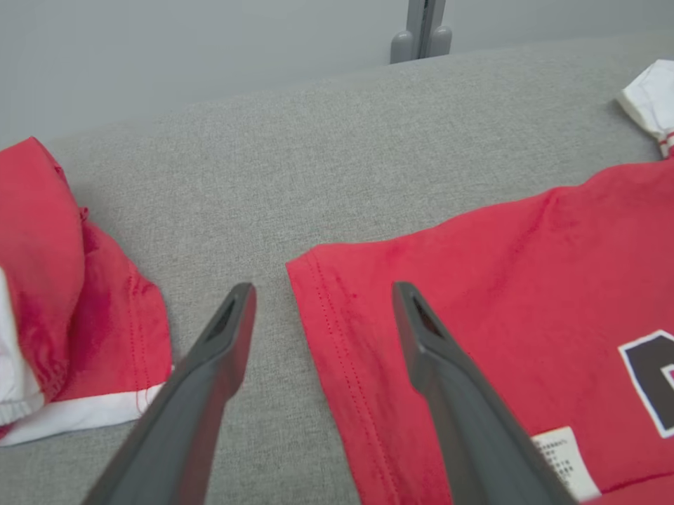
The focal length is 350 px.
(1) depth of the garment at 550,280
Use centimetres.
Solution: 18.4
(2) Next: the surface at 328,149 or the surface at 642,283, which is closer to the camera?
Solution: surface at 642,283
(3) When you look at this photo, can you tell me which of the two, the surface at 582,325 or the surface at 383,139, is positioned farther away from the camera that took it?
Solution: surface at 383,139
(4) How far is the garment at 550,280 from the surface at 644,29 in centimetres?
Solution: 84.5
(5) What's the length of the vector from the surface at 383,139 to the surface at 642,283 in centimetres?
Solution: 18.0
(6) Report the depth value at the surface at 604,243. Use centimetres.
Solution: 19.1
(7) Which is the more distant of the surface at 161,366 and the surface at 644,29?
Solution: surface at 644,29
